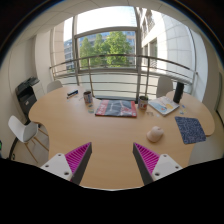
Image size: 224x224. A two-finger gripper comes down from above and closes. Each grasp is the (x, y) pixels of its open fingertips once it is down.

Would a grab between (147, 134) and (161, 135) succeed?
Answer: No

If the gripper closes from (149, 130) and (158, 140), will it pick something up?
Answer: Yes

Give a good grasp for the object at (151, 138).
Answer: [[150, 129], [159, 140]]

